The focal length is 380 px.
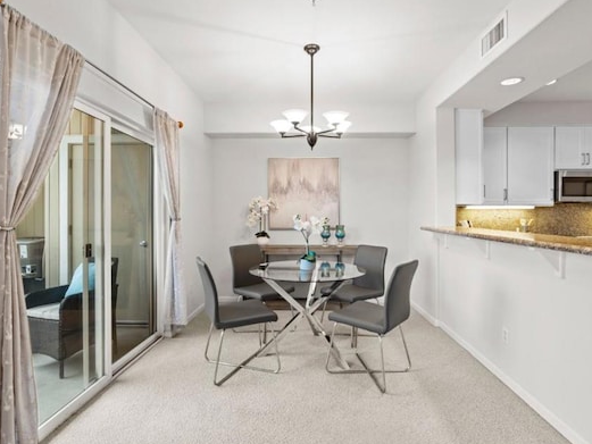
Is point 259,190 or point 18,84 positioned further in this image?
point 259,190

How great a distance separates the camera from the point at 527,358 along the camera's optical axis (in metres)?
2.43

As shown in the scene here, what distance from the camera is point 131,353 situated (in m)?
3.21

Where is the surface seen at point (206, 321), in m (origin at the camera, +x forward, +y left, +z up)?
(4.29, 1.00, -1.12)

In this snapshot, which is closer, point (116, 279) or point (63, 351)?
point (63, 351)

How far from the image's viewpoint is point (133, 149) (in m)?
3.36

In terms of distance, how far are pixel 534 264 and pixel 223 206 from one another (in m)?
3.88

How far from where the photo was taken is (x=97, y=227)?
2.70 m

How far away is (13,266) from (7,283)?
0.25ft

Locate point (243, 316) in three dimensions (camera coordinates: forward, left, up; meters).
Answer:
(2.88, 0.39, -0.71)

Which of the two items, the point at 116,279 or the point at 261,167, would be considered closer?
the point at 116,279

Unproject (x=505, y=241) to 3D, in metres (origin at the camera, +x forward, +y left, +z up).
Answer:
(2.51, -1.39, -0.13)

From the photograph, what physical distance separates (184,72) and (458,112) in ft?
9.67

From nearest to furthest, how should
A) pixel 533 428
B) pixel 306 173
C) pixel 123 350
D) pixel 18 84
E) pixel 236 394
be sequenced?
pixel 18 84, pixel 533 428, pixel 236 394, pixel 123 350, pixel 306 173

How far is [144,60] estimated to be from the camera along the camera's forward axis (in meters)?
3.20

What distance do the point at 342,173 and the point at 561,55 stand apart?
2.90 meters

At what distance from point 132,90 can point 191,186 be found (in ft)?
5.09

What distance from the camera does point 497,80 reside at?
3.23m

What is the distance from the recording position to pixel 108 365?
2.77m

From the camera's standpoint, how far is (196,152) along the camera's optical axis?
4.59 m

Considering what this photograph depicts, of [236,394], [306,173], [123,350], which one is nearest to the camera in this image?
[236,394]

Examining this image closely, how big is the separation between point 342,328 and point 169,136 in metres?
2.59

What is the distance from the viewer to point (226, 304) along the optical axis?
3.17 metres
